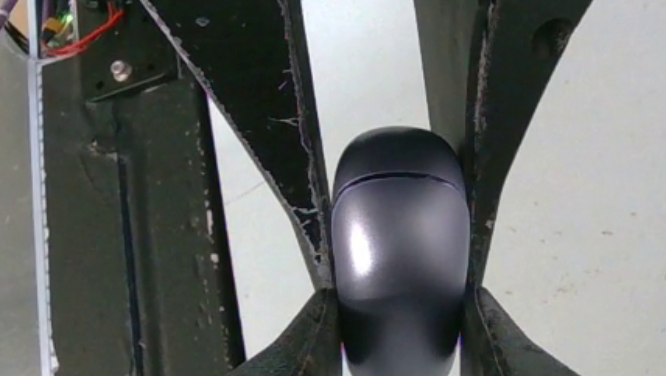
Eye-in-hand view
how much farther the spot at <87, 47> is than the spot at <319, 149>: 14.6in
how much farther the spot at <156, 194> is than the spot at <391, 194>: 12.8in
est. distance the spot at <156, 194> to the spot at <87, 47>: 5.1in
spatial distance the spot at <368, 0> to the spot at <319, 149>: 13.4in
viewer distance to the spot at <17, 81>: 20.6in
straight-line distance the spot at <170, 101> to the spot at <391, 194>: 14.6in
